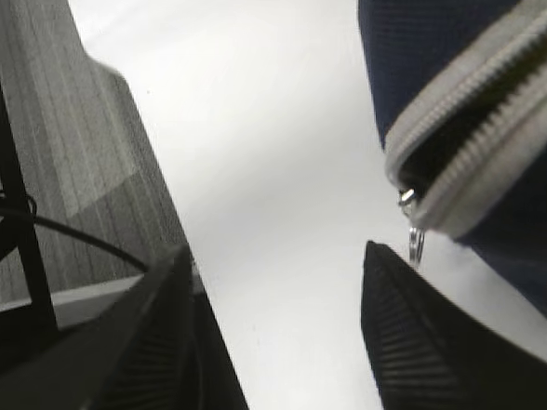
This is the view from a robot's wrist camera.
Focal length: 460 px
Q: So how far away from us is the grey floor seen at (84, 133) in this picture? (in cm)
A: 138.8
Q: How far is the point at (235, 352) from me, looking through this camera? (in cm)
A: 26.0
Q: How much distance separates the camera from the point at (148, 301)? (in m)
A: 0.090
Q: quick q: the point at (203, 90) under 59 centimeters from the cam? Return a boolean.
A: true
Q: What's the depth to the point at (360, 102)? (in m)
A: 0.272
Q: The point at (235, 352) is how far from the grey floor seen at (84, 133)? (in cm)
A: 129.1
